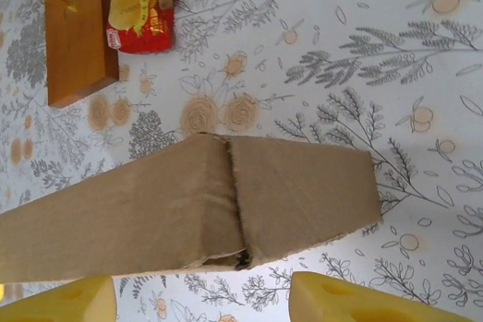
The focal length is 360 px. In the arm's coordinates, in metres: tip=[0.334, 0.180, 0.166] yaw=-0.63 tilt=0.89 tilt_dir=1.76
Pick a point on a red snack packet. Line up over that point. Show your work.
Red snack packet: at (138, 29)
Going straight down, the gripper lands at: (238, 280)
Error right in the image ≈ -0.180 m
Error up in the image ≈ 0.176 m
Image right, in the arm's axes = (cos(yaw), sin(yaw)) = (cos(-0.63), sin(-0.63)) = (0.808, -0.589)
Image up, in the arm's axes = (-sin(yaw), cos(yaw)) = (0.589, 0.808)
Move = error right · image right + error up · image up = -0.180 · (0.808, -0.589) + 0.176 · (0.589, 0.808) = (-0.042, 0.248) m
New position = tip + move = (0.334, 0.180) + (-0.042, 0.248) = (0.292, 0.428) m
Length of the move = √((-0.042)² + 0.248²) = 0.252 m
Already lined up (within 0.02 m)? 0.252 ≥ 0.02, so no
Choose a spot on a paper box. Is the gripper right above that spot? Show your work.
Paper box: at (211, 202)
Going straight down, the gripper lands at: (238, 280)
Error right in the image ≈ -0.001 m
Error up in the image ≈ 0.022 m
Image right, in the arm's axes = (cos(yaw), sin(yaw)) = (cos(-0.63), sin(-0.63)) = (0.808, -0.589)
Image up, in the arm's axes = (-sin(yaw), cos(yaw)) = (0.589, 0.808)
Move = error right · image right + error up · image up = -0.001 · (0.808, -0.589) + 0.022 · (0.589, 0.808) = (0.012, 0.018) m
New position = tip + move = (0.334, 0.180) + (0.012, 0.018) = (0.346, 0.198) m
Length of the move = √(0.012² + 0.018²) = 0.022 m
Lined up (within 0.02 m)? 0.022 ≥ 0.02, so no
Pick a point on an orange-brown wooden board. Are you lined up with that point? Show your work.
Orange-brown wooden board: at (81, 64)
Going straight down, the gripper lands at: (238, 280)
Error right in the image ≈ -0.279 m
Error up in the image ≈ 0.169 m
Image right, in the arm's axes = (cos(yaw), sin(yaw)) = (cos(-0.63), sin(-0.63)) = (0.808, -0.589)
Image up, in the arm's axes = (-sin(yaw), cos(yaw)) = (0.589, 0.808)
Move = error right · image right + error up · image up = -0.279 · (0.808, -0.589) + 0.169 · (0.589, 0.808) = (-0.126, 0.301) m
New position = tip + move = (0.334, 0.180) + (-0.126, 0.301) = (0.208, 0.481) m
Length of the move = √((-0.126)² + 0.301²) = 0.326 m
Lined up (within 0.02 m)? 0.326 ≥ 0.02, so no
